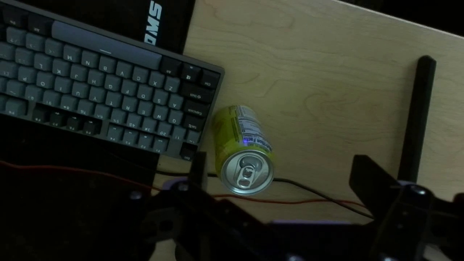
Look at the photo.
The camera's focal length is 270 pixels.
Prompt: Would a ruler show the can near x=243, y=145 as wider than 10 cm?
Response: Nope

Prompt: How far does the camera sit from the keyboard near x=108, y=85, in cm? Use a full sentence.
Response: The camera sees the keyboard near x=108, y=85 at a depth of 32 cm.

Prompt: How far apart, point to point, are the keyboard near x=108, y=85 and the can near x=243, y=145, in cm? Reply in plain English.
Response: Straight-line distance, the keyboard near x=108, y=85 to the can near x=243, y=145: 18 cm.

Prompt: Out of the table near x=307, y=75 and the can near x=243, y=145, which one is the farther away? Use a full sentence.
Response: Measured from the camera, the farther of the table near x=307, y=75 and the can near x=243, y=145 is the table.

